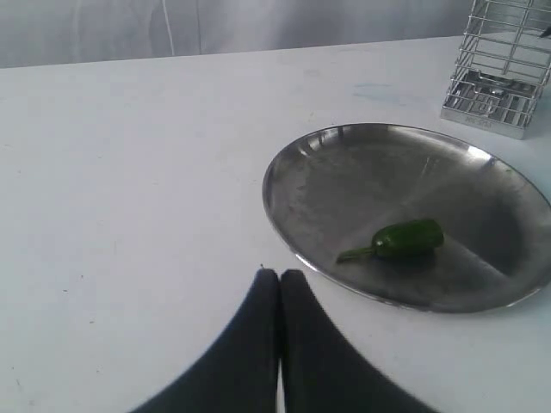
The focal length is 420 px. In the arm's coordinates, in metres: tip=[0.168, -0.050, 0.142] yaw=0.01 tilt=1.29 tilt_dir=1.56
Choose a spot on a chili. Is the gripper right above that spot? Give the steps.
Chili: at (405, 239)
Going straight down, the gripper lands: below the image
Error right in the image ~ 0.108 m
Error up in the image ~ 0.162 m
Image right, in the arm's axes = (cos(yaw), sin(yaw)) = (cos(0.01), sin(0.01)) = (1.000, 0.010)
Image up, in the arm's axes = (-sin(yaw), cos(yaw)) = (-0.010, 1.000)
Move = error right * image right + error up * image up = 0.108 * (1.000, 0.010) + 0.162 * (-0.010, 1.000) = (0.106, 0.163) m
Goal = tip + move = (0.168, -0.050) + (0.106, 0.163) = (0.274, 0.113) m
Distance to move = sqrt(0.106**2 + 0.163**2) = 0.194 m
Lined up (within 0.02 m)? 0.194 >= 0.02, so no
